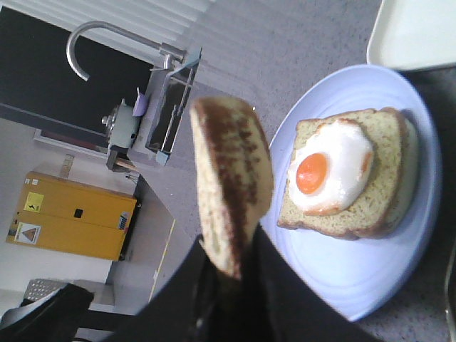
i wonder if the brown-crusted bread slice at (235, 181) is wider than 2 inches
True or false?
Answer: False.
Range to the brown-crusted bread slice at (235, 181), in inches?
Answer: Estimated at 3.7 inches.
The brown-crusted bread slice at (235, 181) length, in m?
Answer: Estimated 0.047 metres.
